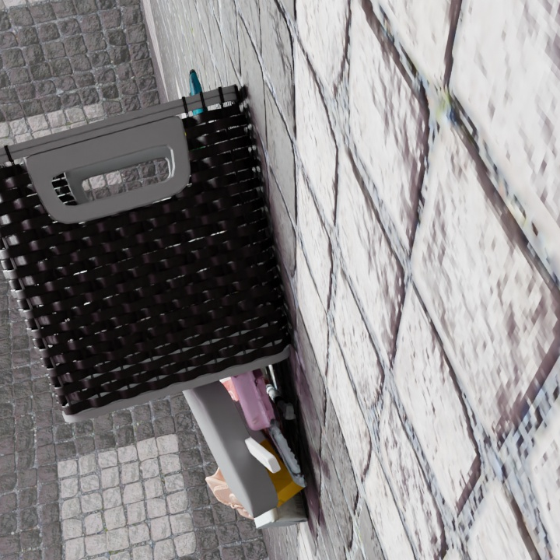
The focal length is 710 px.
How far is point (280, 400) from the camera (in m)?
0.85
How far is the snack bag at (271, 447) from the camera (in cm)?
92.2
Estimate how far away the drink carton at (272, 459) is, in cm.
84.4
